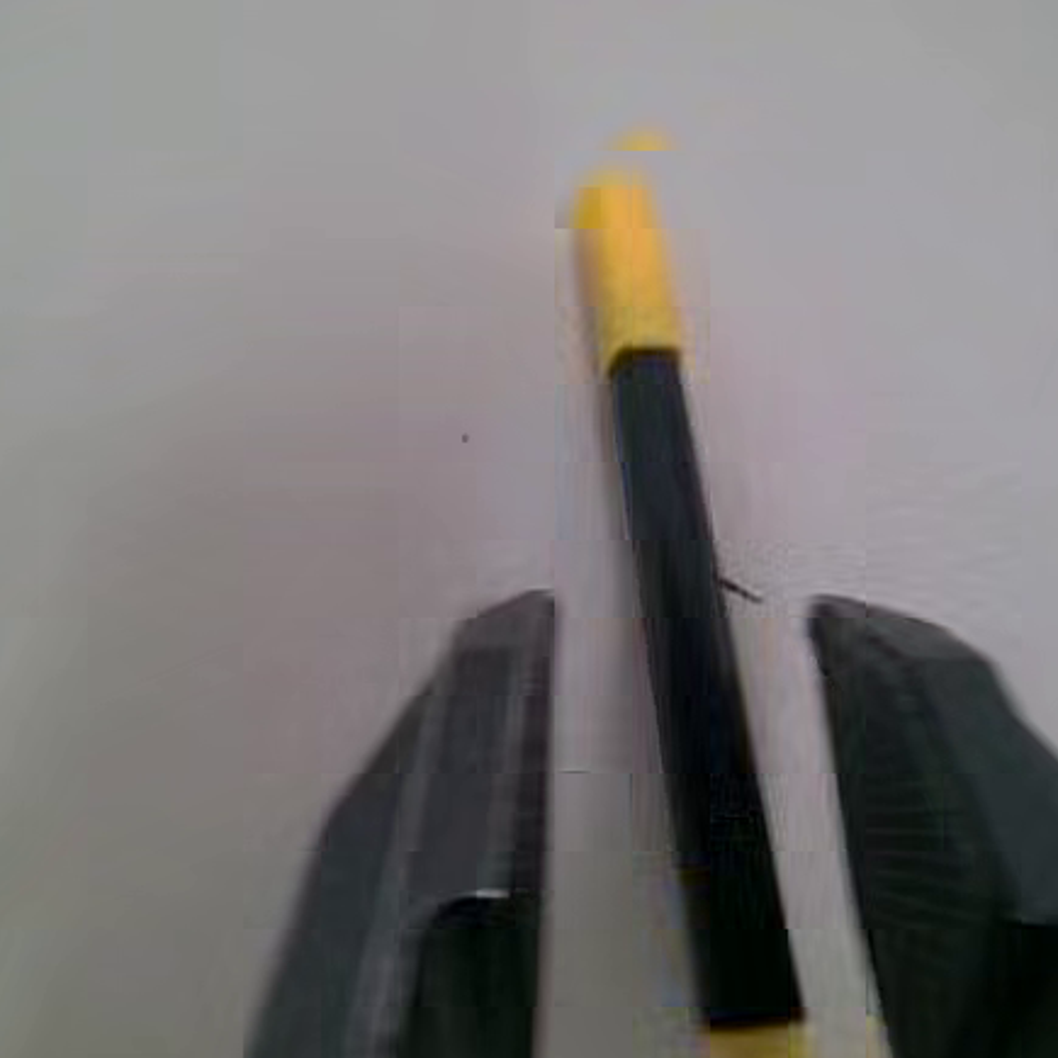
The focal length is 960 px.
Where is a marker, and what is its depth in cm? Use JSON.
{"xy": [687, 726], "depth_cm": 10.5}
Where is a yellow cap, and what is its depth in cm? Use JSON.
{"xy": [621, 263], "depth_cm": 13.7}
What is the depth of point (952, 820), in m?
0.066
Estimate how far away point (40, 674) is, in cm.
11.5
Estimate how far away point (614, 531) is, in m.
0.128
